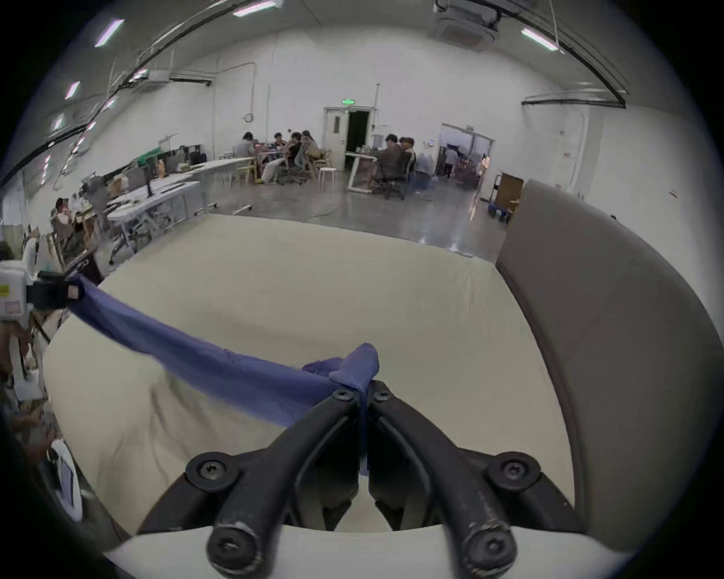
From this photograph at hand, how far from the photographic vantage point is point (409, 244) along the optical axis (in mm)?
1078

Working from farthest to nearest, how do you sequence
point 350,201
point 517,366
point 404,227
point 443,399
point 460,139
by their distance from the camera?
point 460,139
point 350,201
point 404,227
point 517,366
point 443,399

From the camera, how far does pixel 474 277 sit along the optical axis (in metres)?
0.906

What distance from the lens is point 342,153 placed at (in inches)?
225.78

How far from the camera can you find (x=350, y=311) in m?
0.642

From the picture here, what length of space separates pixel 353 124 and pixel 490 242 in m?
5.228

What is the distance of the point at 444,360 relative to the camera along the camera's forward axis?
1.755ft

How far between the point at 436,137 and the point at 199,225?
6532 millimetres

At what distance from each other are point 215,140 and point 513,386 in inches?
375.44

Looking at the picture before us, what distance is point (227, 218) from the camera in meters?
1.154

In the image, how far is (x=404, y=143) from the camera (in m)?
3.440

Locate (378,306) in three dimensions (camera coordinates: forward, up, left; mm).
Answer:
(677, -52, -53)

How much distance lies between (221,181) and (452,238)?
5.149 m

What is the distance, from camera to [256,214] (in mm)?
2556

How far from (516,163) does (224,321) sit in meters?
7.990

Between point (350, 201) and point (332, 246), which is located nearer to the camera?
point (332, 246)

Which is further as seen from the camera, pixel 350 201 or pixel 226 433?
pixel 350 201

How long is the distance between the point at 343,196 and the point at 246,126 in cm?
548.8

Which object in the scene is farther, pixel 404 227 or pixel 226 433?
pixel 404 227

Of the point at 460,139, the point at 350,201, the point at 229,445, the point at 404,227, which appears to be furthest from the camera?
the point at 460,139

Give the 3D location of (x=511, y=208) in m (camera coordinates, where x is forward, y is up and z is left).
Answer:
(3.720, 1.776, -3.257)

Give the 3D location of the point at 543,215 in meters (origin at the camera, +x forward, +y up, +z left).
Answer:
(0.642, 0.306, -0.751)

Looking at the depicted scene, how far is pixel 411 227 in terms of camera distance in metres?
2.807
